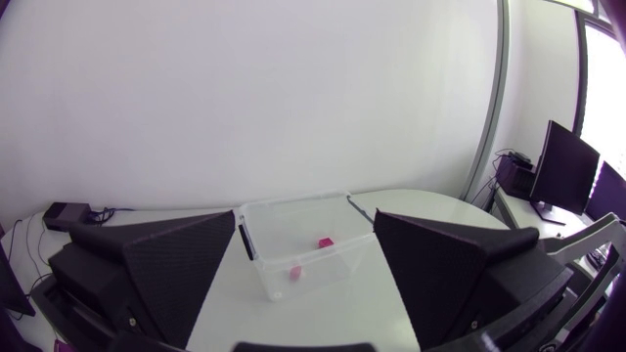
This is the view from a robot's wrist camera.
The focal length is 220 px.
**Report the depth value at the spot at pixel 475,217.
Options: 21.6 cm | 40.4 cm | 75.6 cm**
75.6 cm

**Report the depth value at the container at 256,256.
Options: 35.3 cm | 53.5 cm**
35.3 cm

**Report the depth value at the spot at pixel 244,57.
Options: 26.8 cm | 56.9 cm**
56.9 cm

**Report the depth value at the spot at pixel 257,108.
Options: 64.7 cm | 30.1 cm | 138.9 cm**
64.7 cm

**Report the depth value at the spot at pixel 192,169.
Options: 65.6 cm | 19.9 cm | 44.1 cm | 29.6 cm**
65.6 cm

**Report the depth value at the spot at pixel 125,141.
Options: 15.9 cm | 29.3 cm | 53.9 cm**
53.9 cm

